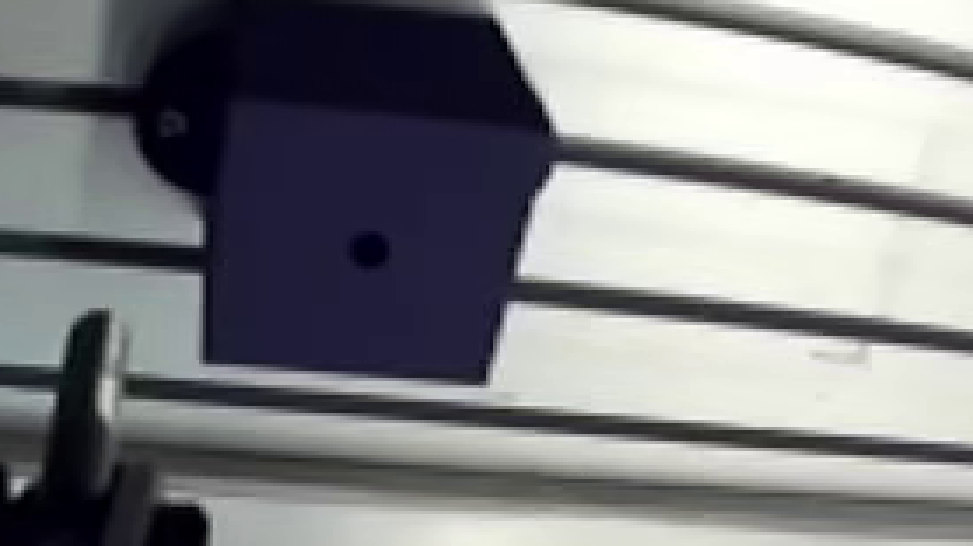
Q: The dark block at (390,141): how wide?
A: Around 7.4 centimeters.
Q: Tell me how far into the scene the dark block at (390,141) sits, measured from the camera.
A: Around 30.4 centimeters.
